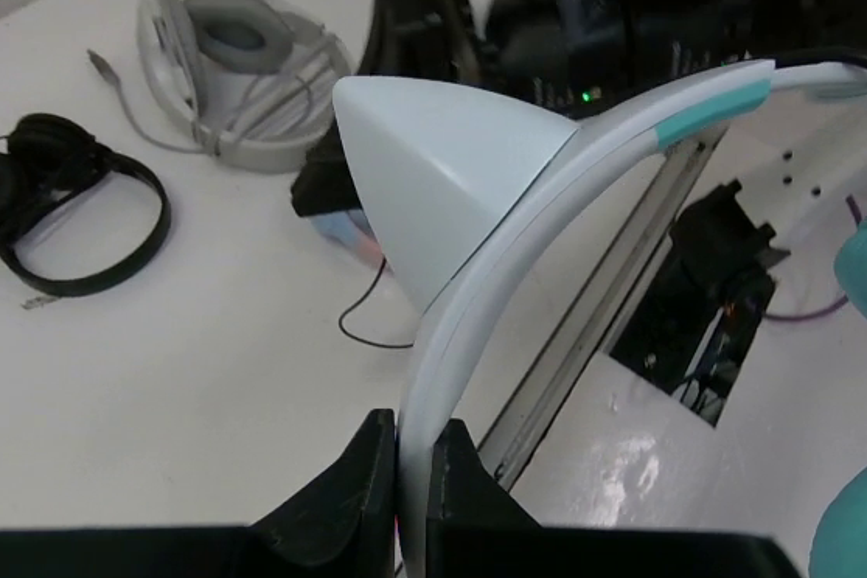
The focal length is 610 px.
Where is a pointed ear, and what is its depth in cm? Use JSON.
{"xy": [442, 154], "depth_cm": 12.6}
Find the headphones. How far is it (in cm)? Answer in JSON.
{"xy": [3, 193], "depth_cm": 51.6}
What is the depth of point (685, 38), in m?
0.23
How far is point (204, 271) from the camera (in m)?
0.56
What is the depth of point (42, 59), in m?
0.65
